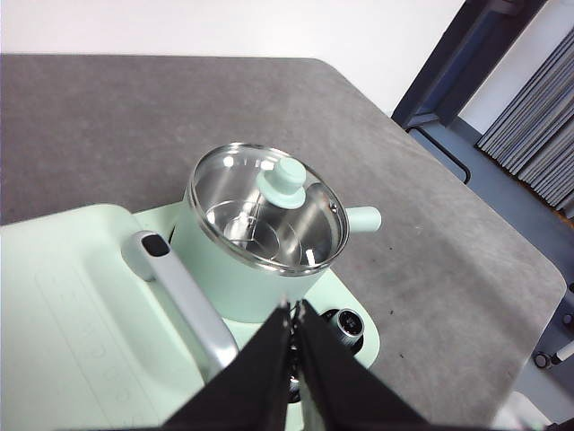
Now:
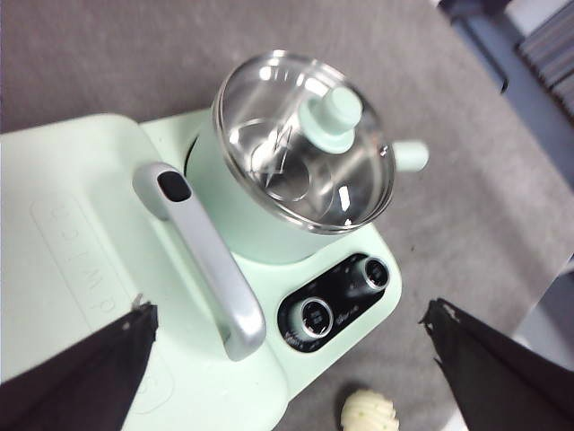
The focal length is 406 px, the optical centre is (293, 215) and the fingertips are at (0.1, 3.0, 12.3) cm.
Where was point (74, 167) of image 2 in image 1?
[72, 243]
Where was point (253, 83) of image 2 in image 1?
[219, 170]
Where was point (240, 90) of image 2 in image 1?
[210, 176]
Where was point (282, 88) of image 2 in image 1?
[244, 172]
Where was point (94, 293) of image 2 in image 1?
[87, 342]
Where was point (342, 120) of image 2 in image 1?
[291, 179]
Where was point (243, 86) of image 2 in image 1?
[212, 173]
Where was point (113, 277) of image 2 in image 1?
[104, 328]
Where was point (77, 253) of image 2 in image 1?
[73, 310]
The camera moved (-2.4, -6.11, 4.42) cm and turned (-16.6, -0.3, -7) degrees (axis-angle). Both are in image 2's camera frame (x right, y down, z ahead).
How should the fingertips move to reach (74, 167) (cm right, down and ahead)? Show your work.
Match in image 1: (72, 243)
Lens distortion: small
Without the rotation = (72, 243) rotated by (16.6, 0.3, 7) degrees = (73, 96)
Disparity in y = 96 − 167 = -71 px
Pixels from centre = 96 − 215 = -119 px
Depth = (focal length × move down − pixels from centre × move ahead) ÷ disparity = (406 × (-6.11) − (-119) × 4.42) ÷ (-71) = (-2480.66 − (-525.98)) ÷ (-71) = -1954.68 ÷ (-71) = 27.5 cm
Right of the camera = (x − centre x) × depth ÷ focal length = (74 − 293) × 27.5 ÷ 406 = -14.8 cm
Down from the camera = (y − centre y) × depth ÷ focal length = (167 − 215) × 27.5 ÷ 406 = -3.3 cm
From the fingertips = (right, down, depth) − fingertips = (-14.8, -3.3, 27.5) − (0.1, 3.0, 12.3) = (-14.9, -6.3, 15.2) cm
Would the fingertips close on that exact spot? no
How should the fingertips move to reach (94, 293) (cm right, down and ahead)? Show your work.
Match in image 1: (87, 342)
Lens distortion: small
Without the rotation = (87, 342) rotated by (16.6, 0.3, 7) degrees = (91, 196)
Disparity in y = 196 − 293 = -97 px
Pixels from centre = 196 − 215 = -19 px
Depth = (focal length × move down − pixels from centre × move ahead) ÷ disparity = (406 × (-6.11) − (-19) × 4.42) ÷ (-97) = (-2480.66 − (-83.98)) ÷ (-97) = -2396.68 ÷ (-97) = 24.7 cm
Right of the camera = (x − centre x) × depth ÷ focal length = (94 − 293) × 24.7 ÷ 406 = -12.1 cm
Down from the camera = (y − centre y) × depth ÷ focal length = (293 − 215) × 24.7 ÷ 406 = 4.7 cm
From the fingertips = (right, down, depth) − fingertips = (-12.1, 4.7, 24.7) − (0.1, 3.0, 12.3) = (-12.2, 1.7, 12.4) cm
Would the fingertips close on that exact spot? no
